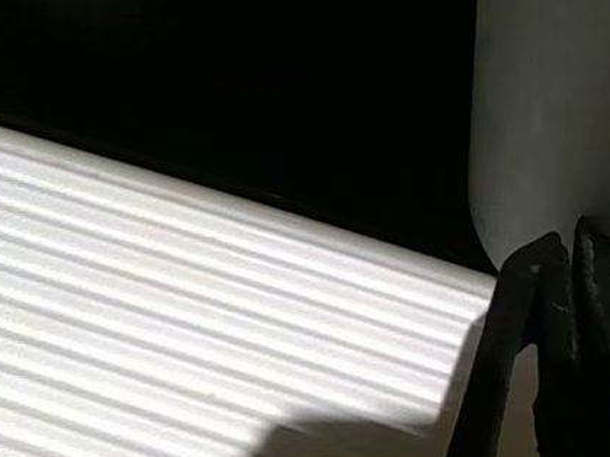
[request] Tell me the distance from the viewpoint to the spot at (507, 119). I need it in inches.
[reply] 4.8
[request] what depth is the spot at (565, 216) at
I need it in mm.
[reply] 123
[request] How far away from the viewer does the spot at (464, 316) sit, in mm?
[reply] 145
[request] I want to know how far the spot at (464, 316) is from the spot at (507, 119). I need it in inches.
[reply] 1.4
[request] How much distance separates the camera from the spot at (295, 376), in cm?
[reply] 14.2
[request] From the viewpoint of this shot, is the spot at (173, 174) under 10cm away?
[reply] no
